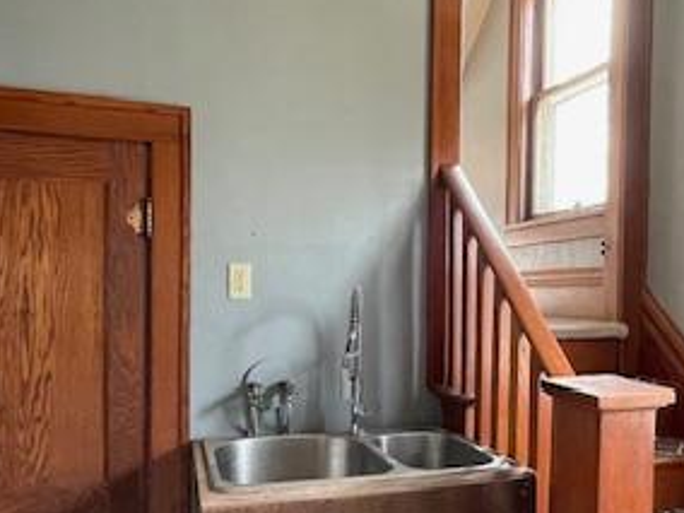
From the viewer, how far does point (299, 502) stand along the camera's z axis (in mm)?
1429

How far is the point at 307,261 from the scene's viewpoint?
2.06 meters

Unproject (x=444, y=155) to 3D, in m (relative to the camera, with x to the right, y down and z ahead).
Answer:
(0.35, -0.34, 2.19)

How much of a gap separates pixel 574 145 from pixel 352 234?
4.78 feet

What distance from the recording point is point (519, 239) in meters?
3.22

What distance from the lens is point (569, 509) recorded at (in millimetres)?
1313

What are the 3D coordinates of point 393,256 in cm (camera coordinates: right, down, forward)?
(18, 1, 215)

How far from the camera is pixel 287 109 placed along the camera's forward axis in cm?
206

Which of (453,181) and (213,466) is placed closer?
(213,466)

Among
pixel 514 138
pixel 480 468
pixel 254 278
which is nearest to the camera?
pixel 480 468

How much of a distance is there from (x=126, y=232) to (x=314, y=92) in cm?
73

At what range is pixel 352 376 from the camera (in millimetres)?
1965

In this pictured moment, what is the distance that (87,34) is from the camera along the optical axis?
1887 mm

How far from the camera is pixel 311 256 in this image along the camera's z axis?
2063 mm

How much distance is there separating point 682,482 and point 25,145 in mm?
2223

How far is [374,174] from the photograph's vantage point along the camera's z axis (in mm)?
2139

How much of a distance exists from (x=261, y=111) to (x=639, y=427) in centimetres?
140

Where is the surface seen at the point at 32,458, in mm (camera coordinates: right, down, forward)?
(-852, 565, 1765)

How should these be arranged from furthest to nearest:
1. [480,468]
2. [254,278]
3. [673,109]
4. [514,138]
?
[514,138]
[673,109]
[254,278]
[480,468]

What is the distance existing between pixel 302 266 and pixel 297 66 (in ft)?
2.08

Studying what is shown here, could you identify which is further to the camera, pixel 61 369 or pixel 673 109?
pixel 673 109

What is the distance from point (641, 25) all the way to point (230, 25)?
1579 mm

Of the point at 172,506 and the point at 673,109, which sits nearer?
the point at 172,506
